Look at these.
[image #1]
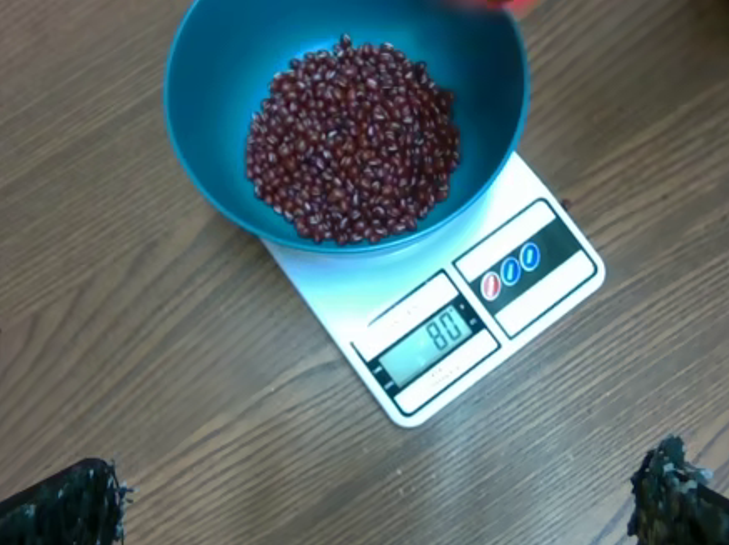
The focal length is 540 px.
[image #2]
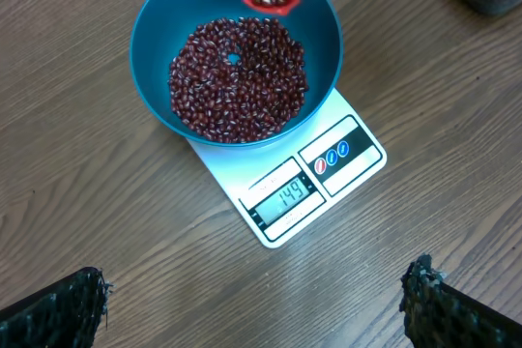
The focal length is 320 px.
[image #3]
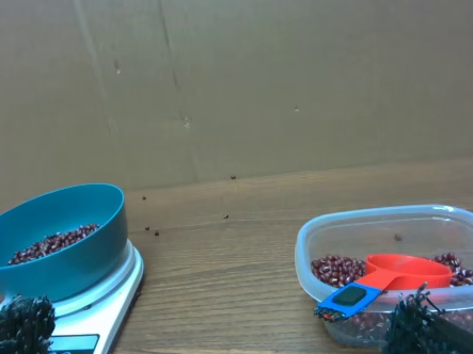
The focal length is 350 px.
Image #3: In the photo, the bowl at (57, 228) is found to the left of the gripper.
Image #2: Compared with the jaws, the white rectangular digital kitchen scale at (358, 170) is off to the right.
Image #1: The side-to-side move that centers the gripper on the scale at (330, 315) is 29 millimetres left.
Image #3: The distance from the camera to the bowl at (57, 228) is 448 millimetres.
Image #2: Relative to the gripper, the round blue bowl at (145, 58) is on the left.
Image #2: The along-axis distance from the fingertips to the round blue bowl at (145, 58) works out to 205 millimetres.
